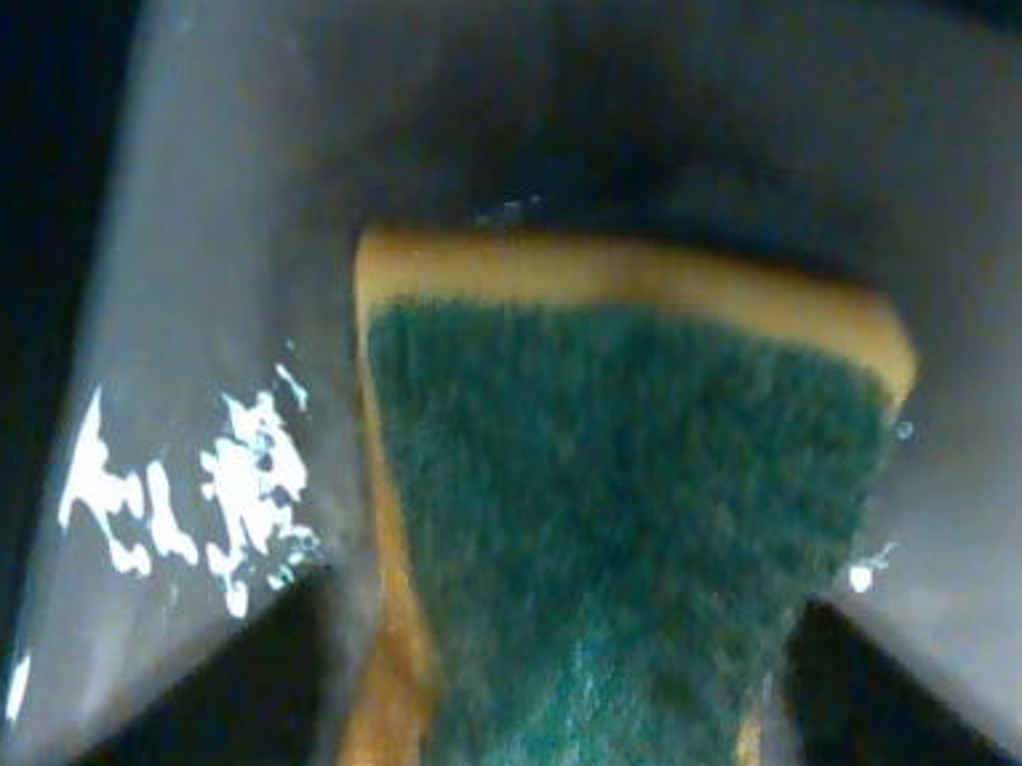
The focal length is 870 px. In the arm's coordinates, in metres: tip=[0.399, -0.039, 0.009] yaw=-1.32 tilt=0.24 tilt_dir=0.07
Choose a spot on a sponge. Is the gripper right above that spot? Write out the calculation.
Sponge: pixel (633, 396)
Spot straight below the gripper: (545, 611)
Gap right in the image ≈ 0.007 m
Gap up in the image ≈ 0.028 m
Image right, in the arm's axes = (cos(yaw), sin(yaw)) = (cos(-1.32), sin(-1.32)) = (0.248, -0.969)
Image up, in the arm's axes = (-sin(yaw), cos(yaw)) = (0.969, 0.248)
Move = gap right × image right + gap up × image up = 0.007 × (0.248, -0.969) + 0.028 × (0.969, 0.248) = (0.029, 0.000) m
New position = tip + move = (0.399, -0.039) + (0.029, 0.000) = (0.428, -0.039) m
Length of the move = √(0.029² + 0.000²) = 0.029 m
Lined up (within 0.02 m)? 0.029 ≥ 0.02, so no
